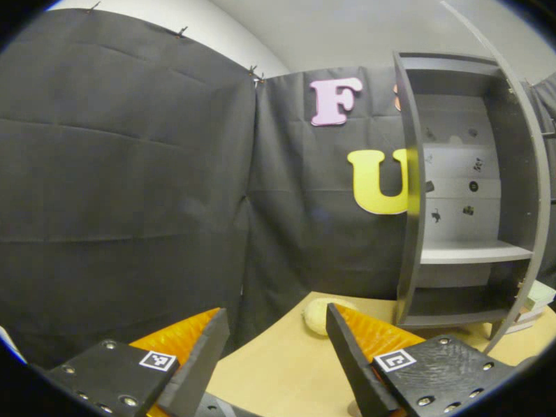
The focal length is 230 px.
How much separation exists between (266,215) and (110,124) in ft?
2.849

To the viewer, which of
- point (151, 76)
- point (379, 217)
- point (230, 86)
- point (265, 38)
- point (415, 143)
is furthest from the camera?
point (265, 38)

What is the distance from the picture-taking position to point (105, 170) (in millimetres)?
534

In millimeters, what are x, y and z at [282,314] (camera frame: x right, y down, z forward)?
(26, 699, 1146)

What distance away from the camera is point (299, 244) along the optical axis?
108.4cm

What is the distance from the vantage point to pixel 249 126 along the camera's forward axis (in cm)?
117.8

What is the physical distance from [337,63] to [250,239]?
106.86 inches

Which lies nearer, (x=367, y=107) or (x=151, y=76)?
(x=151, y=76)

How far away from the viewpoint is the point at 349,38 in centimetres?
163.2

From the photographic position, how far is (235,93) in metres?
1.077

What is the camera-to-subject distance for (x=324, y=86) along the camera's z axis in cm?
107.2

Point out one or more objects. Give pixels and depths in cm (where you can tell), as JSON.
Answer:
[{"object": "cabinet door", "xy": [543, 188]}, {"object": "grey cabinet", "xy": [462, 195], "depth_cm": 60.5}, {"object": "yellow melon", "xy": [323, 315]}, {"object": "light wooden table", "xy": [279, 377]}]

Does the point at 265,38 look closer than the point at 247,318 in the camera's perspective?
No

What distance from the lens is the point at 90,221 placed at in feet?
1.610

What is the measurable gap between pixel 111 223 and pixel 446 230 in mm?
1151

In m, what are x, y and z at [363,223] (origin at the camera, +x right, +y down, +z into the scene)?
(0.376, 0.077, 0.921)

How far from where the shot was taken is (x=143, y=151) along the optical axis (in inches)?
25.75

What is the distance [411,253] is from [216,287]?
824 millimetres
